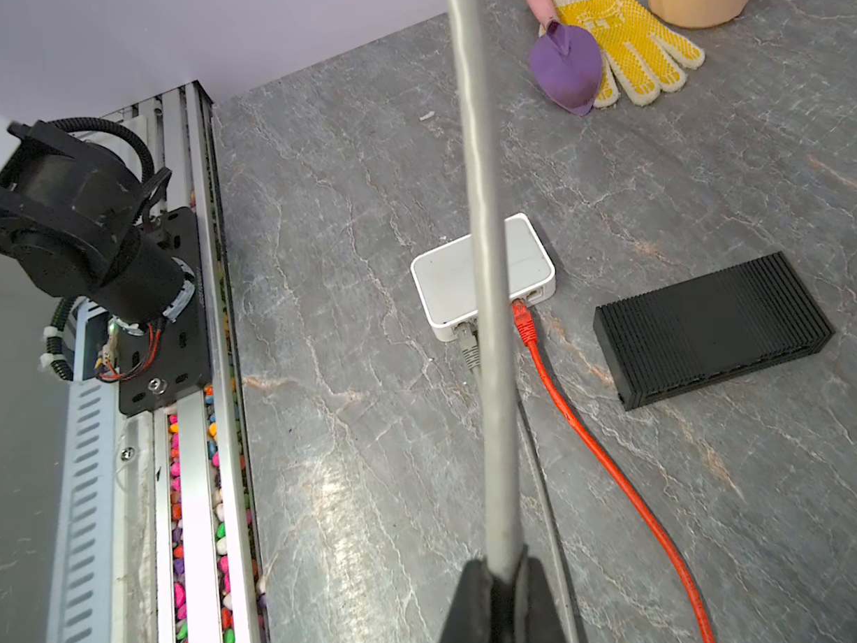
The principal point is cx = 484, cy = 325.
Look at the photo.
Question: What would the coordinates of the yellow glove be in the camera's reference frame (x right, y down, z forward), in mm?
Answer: (152, -267, 498)

